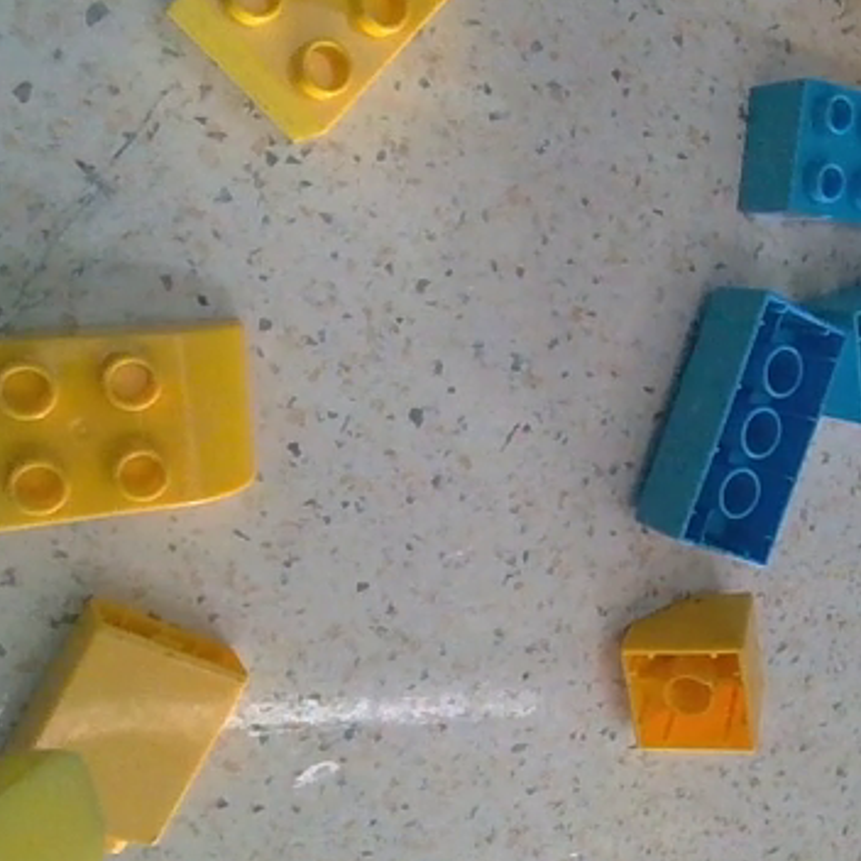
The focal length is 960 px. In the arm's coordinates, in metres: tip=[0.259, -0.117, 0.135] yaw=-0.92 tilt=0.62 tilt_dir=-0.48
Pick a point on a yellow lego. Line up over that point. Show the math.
Yellow lego: pixel (23, 431)
Going straight down, the gripper lands at: (239, 516)
Error right in the image ~ -0.038 m
Error up in the image ~ 0.024 m
Image right, in the arm's axes = (cos(yaw), sin(yaw)) = (cos(-0.92), sin(-0.92)) = (0.606, -0.796)
Image up, in the arm's axes = (-sin(yaw), cos(yaw)) = (0.796, 0.606)
Move = error right * image right + error up * image up = -0.038 * (0.606, -0.796) + 0.024 * (0.796, 0.606) = (-0.004, 0.045) m
Goal = tip + move = (0.259, -0.117) + (-0.004, 0.045) = (0.255, -0.072) m
Distance to move = sqrt((-0.004)**2 + 0.045**2) = 0.045 m
Lined up before moving (within 0.02 m)? 0.045 >= 0.02, so no
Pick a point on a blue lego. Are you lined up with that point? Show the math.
Blue lego: pixel (735, 439)
Going straight down, the gripper lands at: (239, 516)
Error right in the image ~ 0.114 m
Error up in the image ~ 0.008 m
Image right, in the arm's axes = (cos(yaw), sin(yaw)) = (cos(-0.92), sin(-0.92)) = (0.606, -0.796)
Image up, in the arm's axes = (-sin(yaw), cos(yaw)) = (0.796, 0.606)
Move = error right * image right + error up * image up = 0.114 * (0.606, -0.796) + 0.008 * (0.796, 0.606) = (0.075, -0.086) m
Goal = tip + move = (0.259, -0.117) + (0.075, -0.086) = (0.334, -0.203) m
Distance to move = sqrt(0.075**2 + (-0.086)**2) = 0.114 m
Lined up (within 0.02 m)? 0.114 >= 0.02, so no
